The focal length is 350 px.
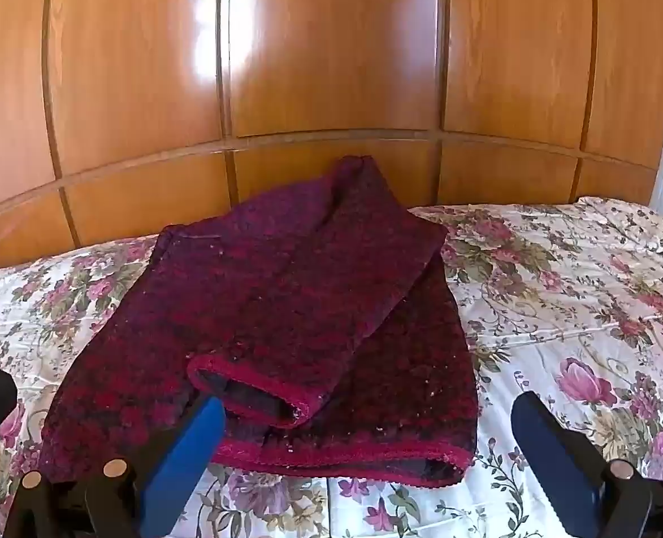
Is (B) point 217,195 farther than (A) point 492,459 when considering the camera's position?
Yes

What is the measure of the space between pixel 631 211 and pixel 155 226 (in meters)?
0.98

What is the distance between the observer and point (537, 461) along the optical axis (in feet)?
0.25

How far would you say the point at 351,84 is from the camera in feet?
1.76

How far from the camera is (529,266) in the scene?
431 mm

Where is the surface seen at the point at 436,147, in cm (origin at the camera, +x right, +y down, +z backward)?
(18.9, -22.9, -60.1)

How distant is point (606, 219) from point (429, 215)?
38.6 cm

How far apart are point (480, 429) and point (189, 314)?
275mm

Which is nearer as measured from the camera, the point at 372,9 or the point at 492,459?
the point at 492,459

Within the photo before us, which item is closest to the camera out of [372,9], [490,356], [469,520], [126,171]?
[469,520]

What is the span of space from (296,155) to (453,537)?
0.58 meters

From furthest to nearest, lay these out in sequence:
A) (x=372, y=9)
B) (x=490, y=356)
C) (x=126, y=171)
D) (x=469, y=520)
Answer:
(x=126, y=171)
(x=372, y=9)
(x=490, y=356)
(x=469, y=520)

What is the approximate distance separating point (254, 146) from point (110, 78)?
0.32 m

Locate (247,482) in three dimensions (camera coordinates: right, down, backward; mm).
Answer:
(-62, 146, -204)

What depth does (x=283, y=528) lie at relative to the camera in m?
0.18

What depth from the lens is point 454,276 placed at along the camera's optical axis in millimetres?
417

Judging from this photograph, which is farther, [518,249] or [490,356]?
[518,249]

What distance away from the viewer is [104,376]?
24.1 cm

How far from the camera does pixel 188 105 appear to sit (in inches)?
20.70

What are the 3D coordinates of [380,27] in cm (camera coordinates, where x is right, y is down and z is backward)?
(6.9, -41.2, -48.5)

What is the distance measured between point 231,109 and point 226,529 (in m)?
0.58

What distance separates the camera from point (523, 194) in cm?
65.4

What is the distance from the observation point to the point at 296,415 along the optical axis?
0.21 metres
